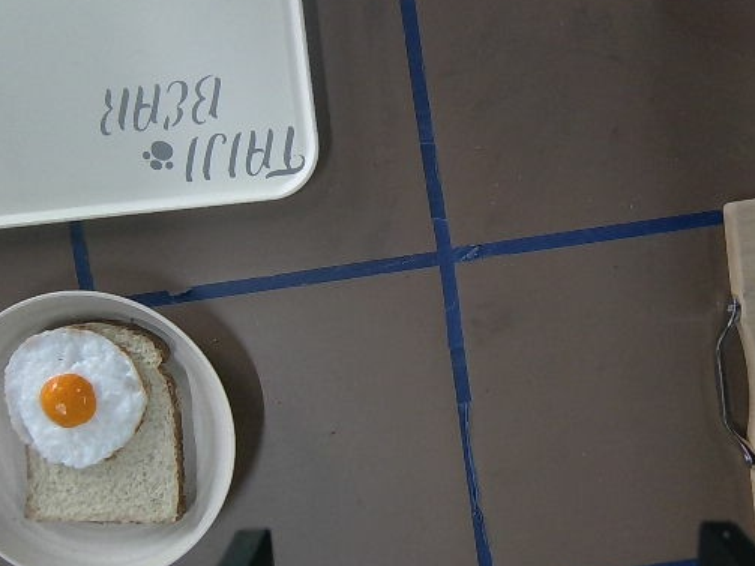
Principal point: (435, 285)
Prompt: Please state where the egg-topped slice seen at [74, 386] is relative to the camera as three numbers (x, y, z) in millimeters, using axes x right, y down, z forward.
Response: -232, 65, 446

